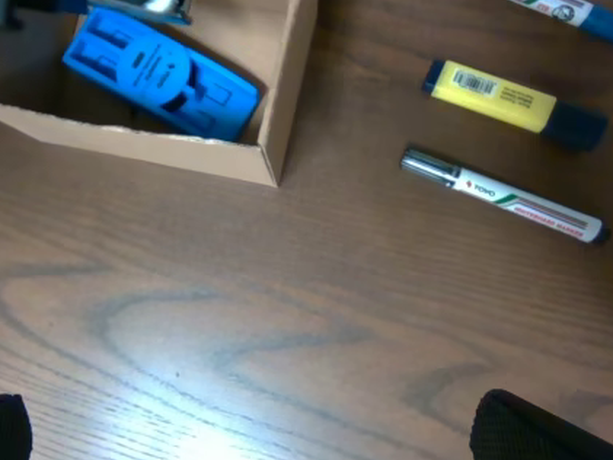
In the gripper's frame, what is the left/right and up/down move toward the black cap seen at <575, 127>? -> The gripper should go 210mm right and 21mm up.
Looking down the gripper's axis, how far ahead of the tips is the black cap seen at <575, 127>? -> 238mm along the approach axis.
